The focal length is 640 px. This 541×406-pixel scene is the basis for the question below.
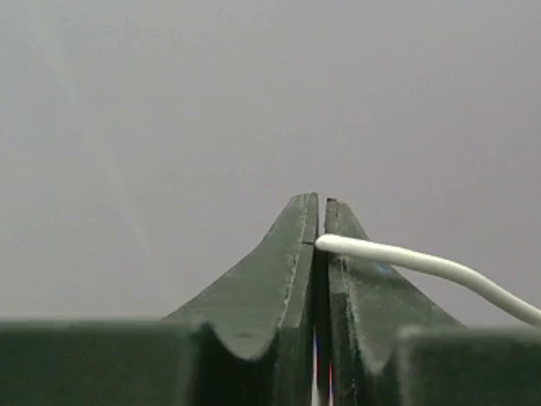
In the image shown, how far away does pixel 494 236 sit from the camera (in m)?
0.76

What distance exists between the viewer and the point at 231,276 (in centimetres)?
9.8

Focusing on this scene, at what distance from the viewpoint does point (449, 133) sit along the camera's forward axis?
748mm

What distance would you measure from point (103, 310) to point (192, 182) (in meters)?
0.16

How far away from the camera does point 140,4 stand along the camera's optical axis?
2.275 ft

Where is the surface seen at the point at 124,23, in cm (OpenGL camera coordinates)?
(-15.8, 19.5, -69.2)

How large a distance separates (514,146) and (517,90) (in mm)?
71

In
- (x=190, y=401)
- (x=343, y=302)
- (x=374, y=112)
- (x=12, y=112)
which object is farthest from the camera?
(x=374, y=112)

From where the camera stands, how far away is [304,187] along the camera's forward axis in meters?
0.72

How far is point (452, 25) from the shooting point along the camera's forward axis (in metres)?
0.74

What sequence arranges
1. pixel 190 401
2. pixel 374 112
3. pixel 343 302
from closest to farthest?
pixel 190 401
pixel 343 302
pixel 374 112

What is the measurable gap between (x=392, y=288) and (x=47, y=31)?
0.67 meters

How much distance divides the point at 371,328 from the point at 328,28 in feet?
2.25

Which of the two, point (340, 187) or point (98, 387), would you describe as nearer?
point (98, 387)

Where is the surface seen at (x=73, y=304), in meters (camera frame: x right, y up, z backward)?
(-0.203, -0.104, -0.696)

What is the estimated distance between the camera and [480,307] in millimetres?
763

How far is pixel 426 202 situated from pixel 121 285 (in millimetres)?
355

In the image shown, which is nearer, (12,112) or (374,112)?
(12,112)

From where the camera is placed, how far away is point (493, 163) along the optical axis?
2.488 ft

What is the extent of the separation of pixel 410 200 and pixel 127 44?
1.197 ft

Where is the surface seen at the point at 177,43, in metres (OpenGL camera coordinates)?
(-0.102, 0.177, -0.700)

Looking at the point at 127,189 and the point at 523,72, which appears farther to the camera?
the point at 523,72

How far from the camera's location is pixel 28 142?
0.68m
